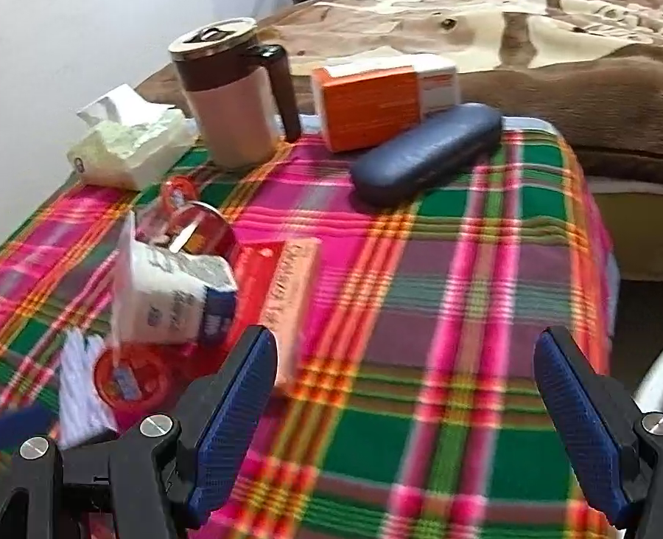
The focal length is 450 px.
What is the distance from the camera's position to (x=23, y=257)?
40.1 centimetres

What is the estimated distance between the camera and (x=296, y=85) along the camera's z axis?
2.517 feet

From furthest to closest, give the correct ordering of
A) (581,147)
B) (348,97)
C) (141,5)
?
1. (141,5)
2. (581,147)
3. (348,97)

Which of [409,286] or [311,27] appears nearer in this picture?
[409,286]

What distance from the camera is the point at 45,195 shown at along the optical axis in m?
1.310

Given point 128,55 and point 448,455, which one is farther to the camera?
point 128,55

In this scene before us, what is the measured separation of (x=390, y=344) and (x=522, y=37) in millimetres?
811

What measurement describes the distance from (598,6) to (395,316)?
1.315 meters

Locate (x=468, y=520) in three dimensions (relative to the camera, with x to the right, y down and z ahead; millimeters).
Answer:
(53, 107, 164)

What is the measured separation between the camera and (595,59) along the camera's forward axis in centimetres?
61.4

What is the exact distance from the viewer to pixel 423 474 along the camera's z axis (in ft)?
0.608

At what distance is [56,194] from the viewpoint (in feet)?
1.656

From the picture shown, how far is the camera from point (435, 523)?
16.7 centimetres

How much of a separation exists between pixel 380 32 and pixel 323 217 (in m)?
0.817

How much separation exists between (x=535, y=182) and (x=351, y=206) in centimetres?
14.5

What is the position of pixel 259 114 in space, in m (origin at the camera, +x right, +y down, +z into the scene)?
(-0.071, -0.144, 0.411)

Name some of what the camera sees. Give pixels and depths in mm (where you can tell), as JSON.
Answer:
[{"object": "blue glasses case", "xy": [427, 159]}, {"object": "foam roll", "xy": [81, 388], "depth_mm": 218}]

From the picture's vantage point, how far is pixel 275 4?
86.03 inches
